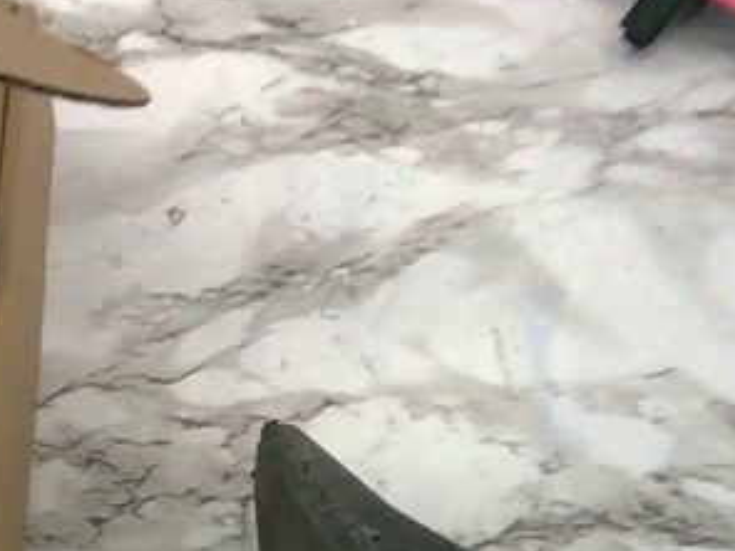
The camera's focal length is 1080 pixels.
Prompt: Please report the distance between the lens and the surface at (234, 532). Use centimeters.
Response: 29.8 cm.

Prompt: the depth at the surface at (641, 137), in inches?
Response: 15.2 in.

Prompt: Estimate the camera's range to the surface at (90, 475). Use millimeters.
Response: 301 mm.

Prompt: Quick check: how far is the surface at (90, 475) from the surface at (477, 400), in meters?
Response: 0.115 m.

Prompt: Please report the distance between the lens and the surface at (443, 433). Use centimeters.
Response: 32.2 cm.

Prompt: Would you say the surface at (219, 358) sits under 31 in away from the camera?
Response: Yes.

